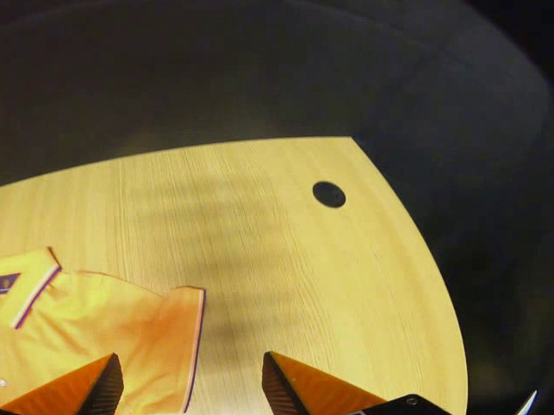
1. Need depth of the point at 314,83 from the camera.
35.8 cm
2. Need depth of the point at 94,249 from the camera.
27.6 cm
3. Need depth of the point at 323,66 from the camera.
33.0 cm
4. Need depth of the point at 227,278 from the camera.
29.3 cm
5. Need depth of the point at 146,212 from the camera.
32.8 cm
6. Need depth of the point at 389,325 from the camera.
29.7 cm
